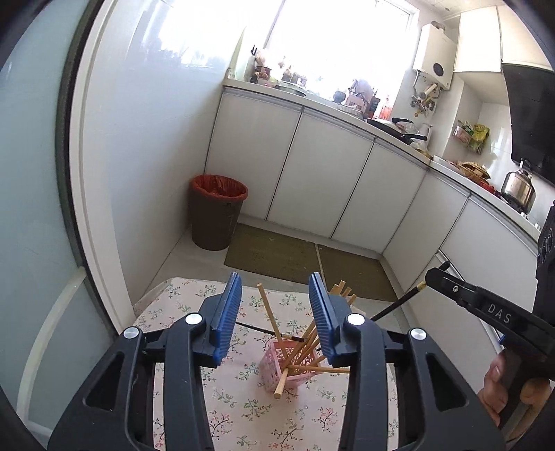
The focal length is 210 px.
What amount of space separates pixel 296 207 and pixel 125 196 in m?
0.879

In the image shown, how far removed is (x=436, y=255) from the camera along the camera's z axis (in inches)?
32.59

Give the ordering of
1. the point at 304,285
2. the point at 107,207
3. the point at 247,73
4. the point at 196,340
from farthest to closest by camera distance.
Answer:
the point at 247,73
the point at 304,285
the point at 107,207
the point at 196,340

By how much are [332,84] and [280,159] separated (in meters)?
0.881

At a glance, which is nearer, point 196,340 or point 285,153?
point 196,340

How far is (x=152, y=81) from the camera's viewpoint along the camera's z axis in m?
0.346

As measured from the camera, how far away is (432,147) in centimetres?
127.1

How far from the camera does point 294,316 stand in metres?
0.482

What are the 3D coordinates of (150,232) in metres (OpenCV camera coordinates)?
(-0.430, 0.019, 0.632)

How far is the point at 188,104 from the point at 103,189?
533 mm

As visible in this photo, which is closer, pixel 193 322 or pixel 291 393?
pixel 193 322

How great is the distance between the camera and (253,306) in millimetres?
476

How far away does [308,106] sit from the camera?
2.885 ft

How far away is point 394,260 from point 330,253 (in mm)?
414

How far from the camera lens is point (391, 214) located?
3.809 feet

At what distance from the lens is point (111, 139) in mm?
304

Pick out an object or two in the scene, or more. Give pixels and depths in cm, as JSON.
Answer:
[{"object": "black chopstick", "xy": [263, 330], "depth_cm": 42.6}, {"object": "pink basket", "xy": [278, 361], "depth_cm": 29.1}, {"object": "floral tablecloth", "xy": [243, 409], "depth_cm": 26.8}]

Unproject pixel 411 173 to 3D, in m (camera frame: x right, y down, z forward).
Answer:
(0.764, -0.307, 1.024)
